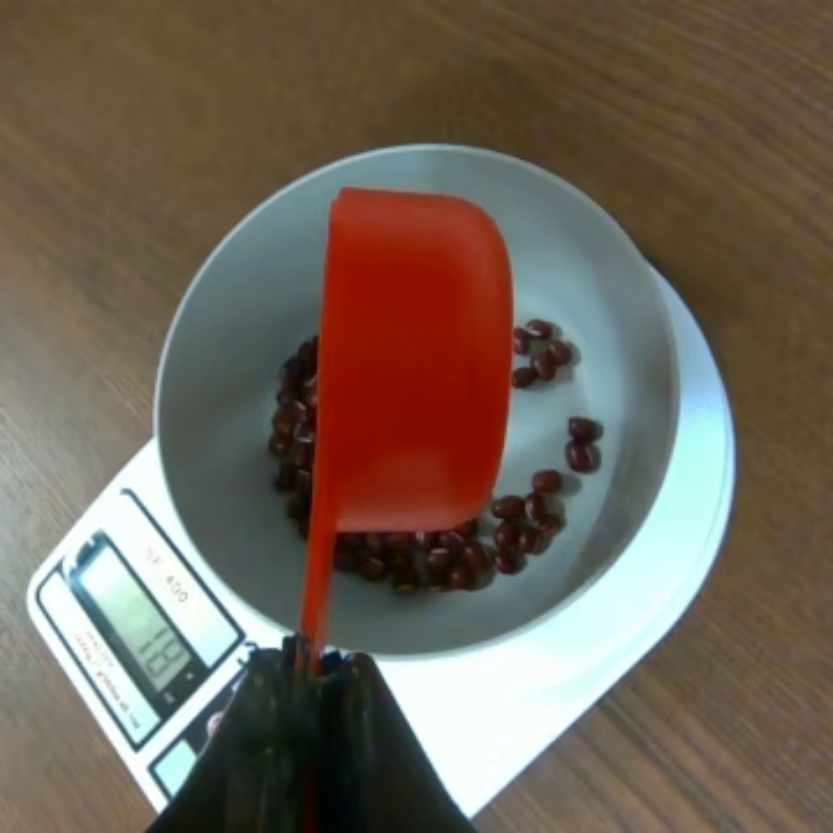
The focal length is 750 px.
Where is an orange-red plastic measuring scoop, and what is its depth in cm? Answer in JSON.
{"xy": [417, 278], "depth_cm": 10.5}
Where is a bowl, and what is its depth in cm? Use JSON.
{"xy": [581, 276], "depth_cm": 18.3}
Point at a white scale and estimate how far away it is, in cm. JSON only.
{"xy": [151, 632], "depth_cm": 24.7}
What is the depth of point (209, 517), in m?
0.186
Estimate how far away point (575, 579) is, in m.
0.160
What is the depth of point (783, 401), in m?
0.223
